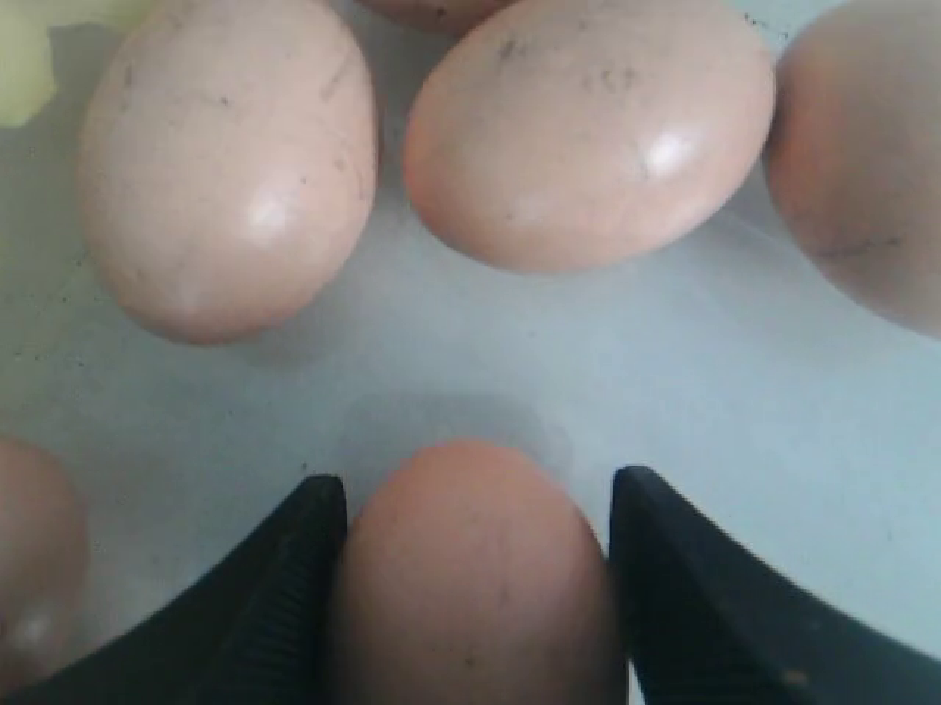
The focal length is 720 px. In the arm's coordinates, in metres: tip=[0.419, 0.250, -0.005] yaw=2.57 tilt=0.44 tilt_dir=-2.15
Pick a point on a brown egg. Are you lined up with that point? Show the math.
Brown egg: pixel (582, 131)
Going straight down, the gripper lands at: (477, 526)
Offset right in the image ≈ 0.012 m
Offset up in the image ≈ 0.057 m
Image right, in the arm's axes = (cos(yaw), sin(yaw)) = (cos(2.57), sin(2.57)) = (-0.841, 0.541)
Image up, in the arm's axes = (-sin(yaw), cos(yaw)) = (-0.541, -0.841)
Move = offset right · image right + offset up · image up = 0.012 · (-0.841, 0.541) + 0.057 · (-0.541, -0.841) = (-0.041, -0.041) m
New position = tip + move = (0.419, 0.250) + (-0.041, -0.041) = (0.378, 0.209) m
Distance to move = √((-0.041)² + (-0.041)²) = 0.058 m
Lined up (within 0.02 m)? 0.058 ≥ 0.02, so no
